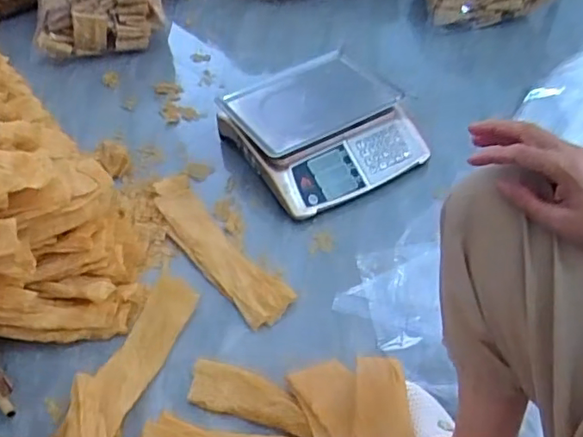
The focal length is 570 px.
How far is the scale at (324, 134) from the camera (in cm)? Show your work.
Opposite edges: (250, 165), (401, 95)
Physical size ≈ 34.2 cm
Size in pixels = √((401 − 250)² + (165 − 95)²) = 166 px
Depth = focal length × physical size ÷ size in pixels = 570 × 34.2 ÷ 166 = 117.4 cm
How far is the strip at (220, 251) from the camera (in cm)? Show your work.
Opposite edges: (153, 184), (280, 318)
Physical size ≈ 33.8 cm
Size in pixels = √((280 − 153)² + (318 − 184)²) = 185 px
Depth = focal length × physical size ÷ size in pixels = 570 × 33.8 ÷ 185 = 104.1 cm
